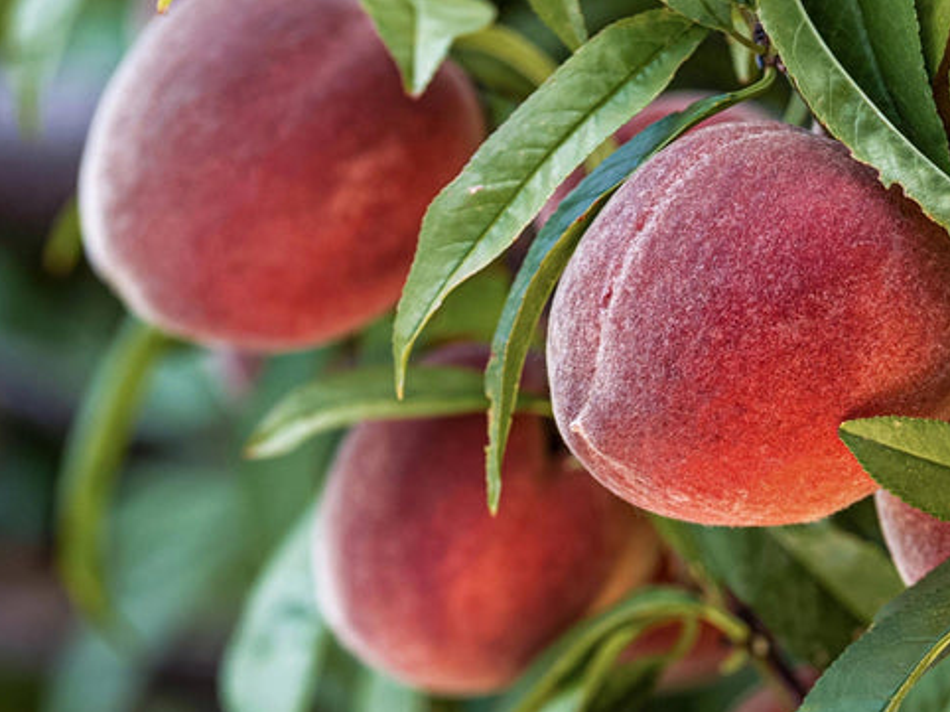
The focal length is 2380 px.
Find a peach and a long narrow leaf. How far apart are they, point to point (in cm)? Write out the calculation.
Peach: pixel (753, 328), depth ~ 38.7 cm
Long narrow leaf: pixel (537, 158), depth ~ 41.1 cm
Gap across the image ~ 4.5 cm
Depth gap = 41.1 - 38.7 = 2.4 cm
Distance = sqrt(gap across the image**2 + depth gap**2) = sqrt(4.5**2 + 2.4**2) = 5.1 cm
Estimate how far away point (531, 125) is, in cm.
41.3
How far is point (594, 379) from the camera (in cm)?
39.7
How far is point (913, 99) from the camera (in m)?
0.391
